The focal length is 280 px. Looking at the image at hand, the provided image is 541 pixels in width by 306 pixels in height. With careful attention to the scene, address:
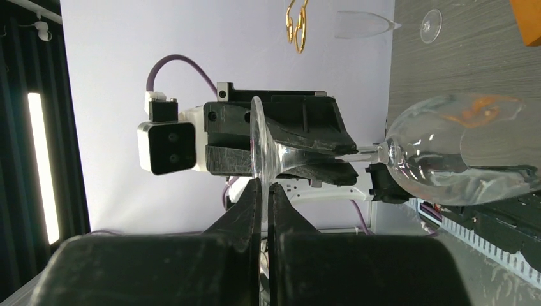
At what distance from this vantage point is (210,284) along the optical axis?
33mm

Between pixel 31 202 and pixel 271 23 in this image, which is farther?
pixel 31 202

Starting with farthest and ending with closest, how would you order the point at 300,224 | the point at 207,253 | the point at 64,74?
the point at 64,74 > the point at 300,224 > the point at 207,253

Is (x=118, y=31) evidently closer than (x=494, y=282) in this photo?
No

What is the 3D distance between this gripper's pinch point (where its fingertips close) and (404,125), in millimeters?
84

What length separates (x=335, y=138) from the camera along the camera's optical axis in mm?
158

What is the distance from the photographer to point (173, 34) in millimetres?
786

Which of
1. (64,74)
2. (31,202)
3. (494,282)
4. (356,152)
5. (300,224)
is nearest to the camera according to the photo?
(300,224)

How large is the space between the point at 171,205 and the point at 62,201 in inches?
77.99

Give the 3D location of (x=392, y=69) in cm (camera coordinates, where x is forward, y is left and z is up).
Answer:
(76.7, -33.7, 23.5)

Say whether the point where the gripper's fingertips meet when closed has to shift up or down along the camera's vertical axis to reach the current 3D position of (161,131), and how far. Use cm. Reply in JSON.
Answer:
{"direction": "up", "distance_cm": 3.5}

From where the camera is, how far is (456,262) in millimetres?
528

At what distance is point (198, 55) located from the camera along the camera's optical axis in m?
0.802

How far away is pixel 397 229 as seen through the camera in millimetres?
751

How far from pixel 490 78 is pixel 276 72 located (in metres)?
0.528

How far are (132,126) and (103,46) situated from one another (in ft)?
0.773

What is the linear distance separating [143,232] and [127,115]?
1.226 ft

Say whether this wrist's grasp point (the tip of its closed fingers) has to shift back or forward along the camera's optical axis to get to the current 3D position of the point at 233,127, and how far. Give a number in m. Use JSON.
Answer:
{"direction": "forward", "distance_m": 0.053}

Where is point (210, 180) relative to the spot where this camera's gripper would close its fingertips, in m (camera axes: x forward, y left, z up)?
(0.719, 0.190, -0.066)

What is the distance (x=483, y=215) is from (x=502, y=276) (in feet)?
0.308

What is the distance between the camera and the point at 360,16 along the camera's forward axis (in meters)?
0.565

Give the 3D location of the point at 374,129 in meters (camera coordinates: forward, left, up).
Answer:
(0.884, -0.327, 0.077)

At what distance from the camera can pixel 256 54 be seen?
32.09 inches

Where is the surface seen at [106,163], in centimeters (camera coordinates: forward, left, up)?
(83.6, 50.5, -3.0)

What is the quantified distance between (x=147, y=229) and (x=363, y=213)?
708mm

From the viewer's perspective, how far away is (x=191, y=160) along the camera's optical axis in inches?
9.45

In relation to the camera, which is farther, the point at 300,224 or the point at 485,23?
the point at 485,23
